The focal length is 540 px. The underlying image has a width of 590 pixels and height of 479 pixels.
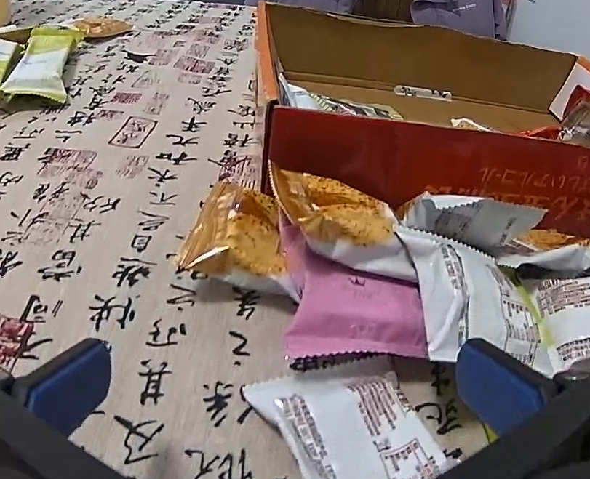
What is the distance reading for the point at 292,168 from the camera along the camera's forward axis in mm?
277

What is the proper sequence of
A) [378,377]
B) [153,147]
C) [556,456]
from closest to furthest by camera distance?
1. [556,456]
2. [378,377]
3. [153,147]

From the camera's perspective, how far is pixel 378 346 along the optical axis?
213 mm

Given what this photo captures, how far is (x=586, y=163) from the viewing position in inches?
11.31

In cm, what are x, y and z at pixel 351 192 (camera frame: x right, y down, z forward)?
(2.7, -2.2, 25.7)

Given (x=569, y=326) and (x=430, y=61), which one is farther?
(x=430, y=61)

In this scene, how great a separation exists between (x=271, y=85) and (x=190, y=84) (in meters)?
0.194

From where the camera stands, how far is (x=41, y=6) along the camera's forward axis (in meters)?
0.614

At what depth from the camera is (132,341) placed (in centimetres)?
21.9

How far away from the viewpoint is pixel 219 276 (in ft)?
0.778

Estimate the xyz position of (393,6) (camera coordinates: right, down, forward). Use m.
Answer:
(0.241, -0.561, 1.219)

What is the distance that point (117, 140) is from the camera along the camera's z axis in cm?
35.2

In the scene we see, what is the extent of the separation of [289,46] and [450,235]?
0.275 meters

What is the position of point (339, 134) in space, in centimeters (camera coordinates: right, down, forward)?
(2.2, -5.2, 26.6)

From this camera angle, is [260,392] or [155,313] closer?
[260,392]

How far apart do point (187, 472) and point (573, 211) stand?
0.271m

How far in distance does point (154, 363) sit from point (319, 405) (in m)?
0.070

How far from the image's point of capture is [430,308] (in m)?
0.200

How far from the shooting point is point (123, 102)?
0.403m

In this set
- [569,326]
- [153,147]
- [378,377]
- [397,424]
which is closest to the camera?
[397,424]

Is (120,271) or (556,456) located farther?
(120,271)

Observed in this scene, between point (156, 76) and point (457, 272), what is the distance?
343 millimetres

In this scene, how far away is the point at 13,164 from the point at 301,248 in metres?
0.205
